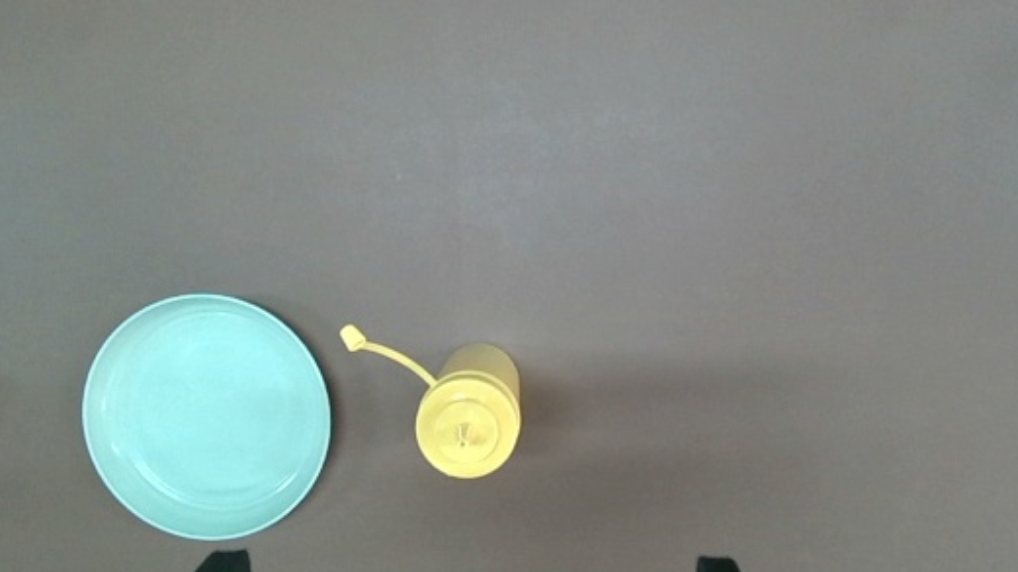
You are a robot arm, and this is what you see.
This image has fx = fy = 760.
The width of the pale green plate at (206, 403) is 19.7 centimeters.
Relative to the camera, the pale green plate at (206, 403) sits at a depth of 61.2 centimeters.
